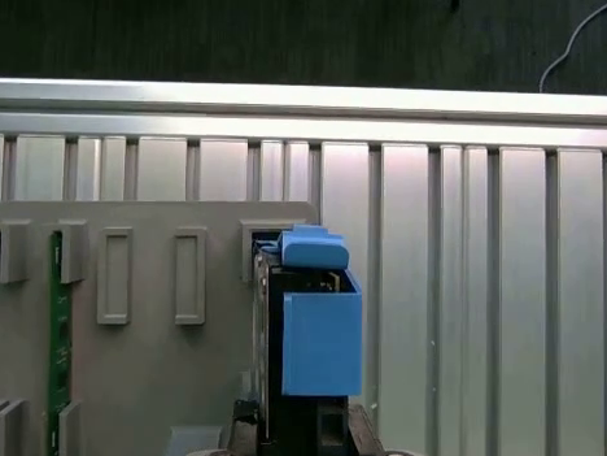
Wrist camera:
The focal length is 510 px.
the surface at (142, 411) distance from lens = 31.7 centimetres
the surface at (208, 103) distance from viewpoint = 32.6 centimetres
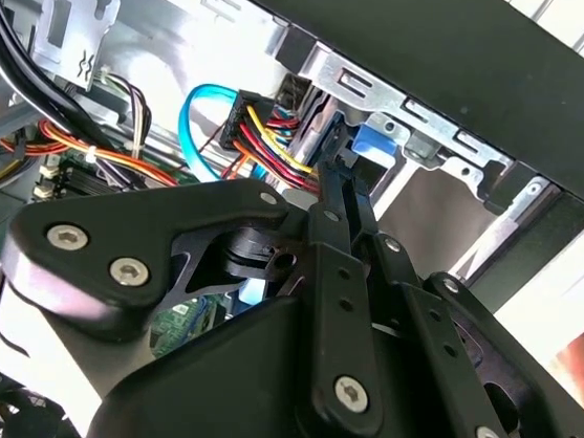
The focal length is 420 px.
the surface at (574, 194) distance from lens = 14.4 centimetres
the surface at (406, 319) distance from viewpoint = 9.4 centimetres
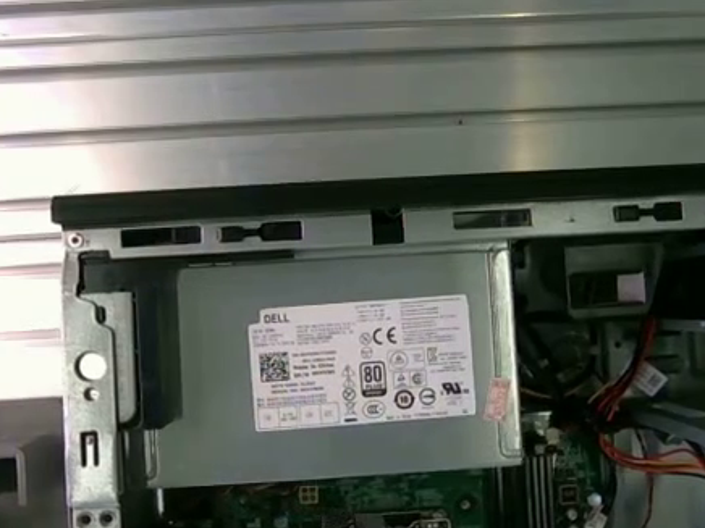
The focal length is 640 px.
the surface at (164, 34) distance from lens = 38.4 centimetres
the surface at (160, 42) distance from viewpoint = 38.4 centimetres
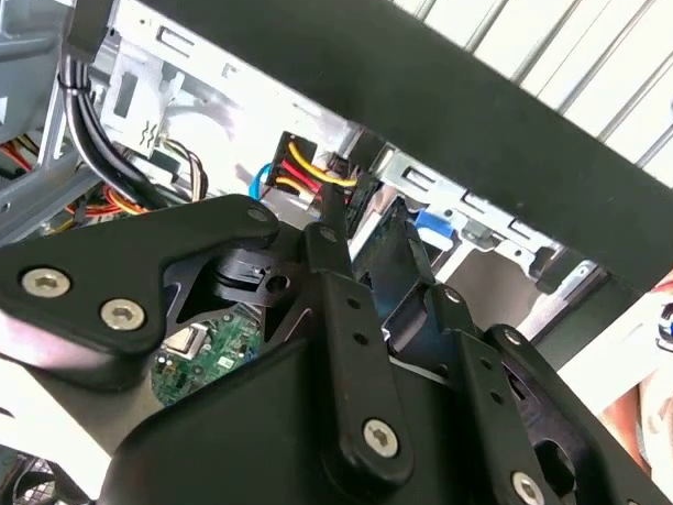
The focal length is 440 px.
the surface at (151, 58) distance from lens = 23.9 centimetres
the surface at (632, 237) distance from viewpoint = 15.9 centimetres
